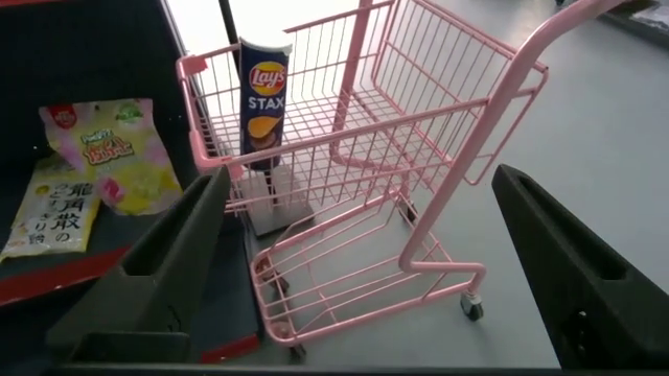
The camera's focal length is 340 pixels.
Q: 3 metres — is the spot at 606,149 closer than that to the camera?
A: Yes
Q: closer one? the spot at 215,31 / the spot at 652,159
A: The spot at 652,159
Q: is the spot at 58,263 closer than 1.4 metres to the camera
A: Yes
Q: What's the distance to the spot at 238,282 from the camera position? Use meters.
A: 0.94 metres
